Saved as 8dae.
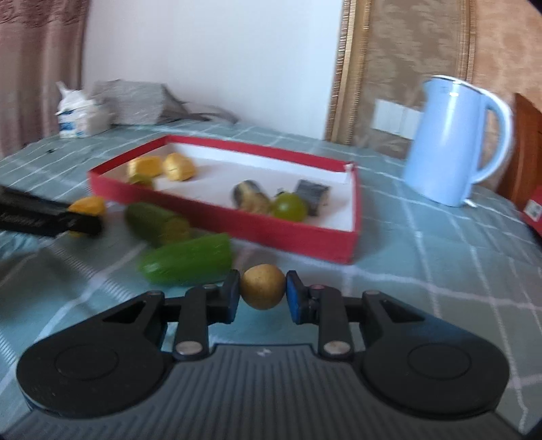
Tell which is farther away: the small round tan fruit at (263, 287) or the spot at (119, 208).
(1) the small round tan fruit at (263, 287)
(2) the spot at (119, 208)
(2) the spot at (119, 208)
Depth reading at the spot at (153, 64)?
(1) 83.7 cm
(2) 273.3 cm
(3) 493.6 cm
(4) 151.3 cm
(1) 83.7 cm
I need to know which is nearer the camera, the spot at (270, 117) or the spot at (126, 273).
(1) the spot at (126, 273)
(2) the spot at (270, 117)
(1) the spot at (126, 273)
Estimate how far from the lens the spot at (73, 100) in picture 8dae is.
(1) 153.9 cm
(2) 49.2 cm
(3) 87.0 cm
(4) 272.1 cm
(2) 49.2 cm
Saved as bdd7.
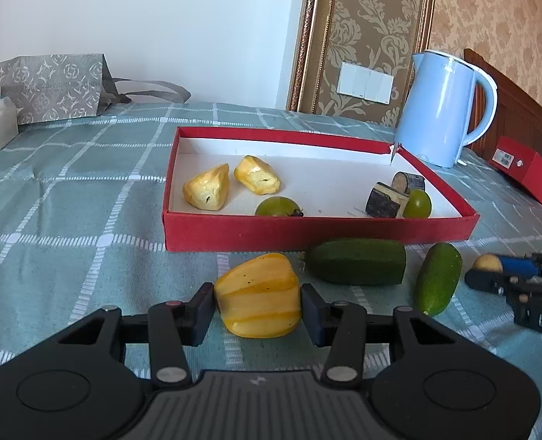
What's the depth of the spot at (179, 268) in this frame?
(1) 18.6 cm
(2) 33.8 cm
(1) 18.6 cm
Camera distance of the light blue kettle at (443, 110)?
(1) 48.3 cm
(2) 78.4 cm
(1) 48.3 cm
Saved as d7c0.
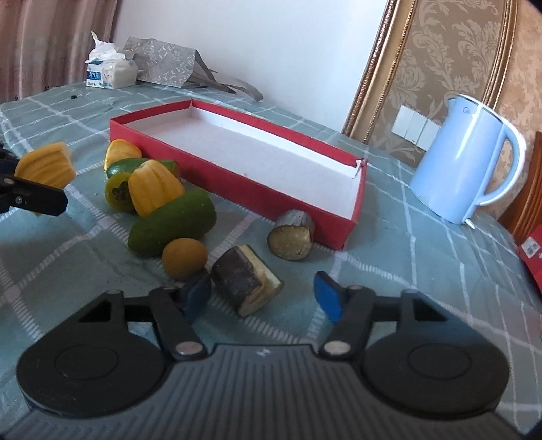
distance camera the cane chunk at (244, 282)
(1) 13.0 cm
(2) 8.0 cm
(1) 13.0 cm
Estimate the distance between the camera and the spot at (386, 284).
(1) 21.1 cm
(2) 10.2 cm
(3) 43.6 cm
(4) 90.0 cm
(1) 21.1 cm
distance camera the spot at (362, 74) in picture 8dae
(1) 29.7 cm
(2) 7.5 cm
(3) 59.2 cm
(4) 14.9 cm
(3) 59.2 cm
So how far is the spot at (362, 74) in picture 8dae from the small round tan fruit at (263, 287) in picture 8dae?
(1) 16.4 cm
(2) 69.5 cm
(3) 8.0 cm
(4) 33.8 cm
(2) 69.5 cm
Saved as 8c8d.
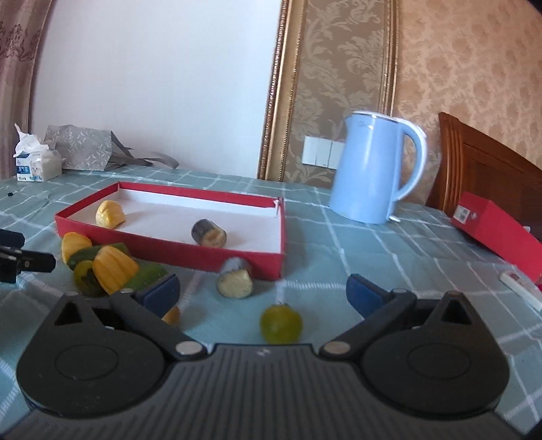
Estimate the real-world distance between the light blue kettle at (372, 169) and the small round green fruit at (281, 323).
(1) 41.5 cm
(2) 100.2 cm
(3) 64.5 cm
(1) 41.5 cm
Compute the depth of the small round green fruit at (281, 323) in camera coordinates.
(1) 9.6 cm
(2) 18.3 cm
(2) 18.3 cm
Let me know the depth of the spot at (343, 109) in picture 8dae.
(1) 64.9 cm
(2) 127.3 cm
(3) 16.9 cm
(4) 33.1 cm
(1) 64.9 cm
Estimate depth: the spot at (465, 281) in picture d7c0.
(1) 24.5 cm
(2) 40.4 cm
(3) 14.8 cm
(1) 24.5 cm
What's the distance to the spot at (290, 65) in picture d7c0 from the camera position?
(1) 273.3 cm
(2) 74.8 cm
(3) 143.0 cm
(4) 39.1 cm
(2) 74.8 cm
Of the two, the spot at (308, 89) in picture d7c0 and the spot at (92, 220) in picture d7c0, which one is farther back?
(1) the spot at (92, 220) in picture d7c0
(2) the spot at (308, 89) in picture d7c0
(2) the spot at (308, 89) in picture d7c0
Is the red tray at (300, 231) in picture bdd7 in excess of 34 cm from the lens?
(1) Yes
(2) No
(2) No
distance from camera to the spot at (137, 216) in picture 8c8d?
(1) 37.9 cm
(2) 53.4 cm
(1) 37.9 cm
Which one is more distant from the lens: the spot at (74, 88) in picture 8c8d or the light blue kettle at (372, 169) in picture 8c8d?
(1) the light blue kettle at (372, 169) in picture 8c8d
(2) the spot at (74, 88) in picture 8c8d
(2) the spot at (74, 88) in picture 8c8d
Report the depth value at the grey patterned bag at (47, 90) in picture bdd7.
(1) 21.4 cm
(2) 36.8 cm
(2) 36.8 cm
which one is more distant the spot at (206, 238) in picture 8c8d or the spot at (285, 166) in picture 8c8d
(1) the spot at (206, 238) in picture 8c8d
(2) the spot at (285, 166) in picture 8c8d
(2) the spot at (285, 166) in picture 8c8d
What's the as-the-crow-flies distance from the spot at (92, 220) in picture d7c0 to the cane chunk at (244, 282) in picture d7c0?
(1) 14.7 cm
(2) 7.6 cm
(1) 14.7 cm
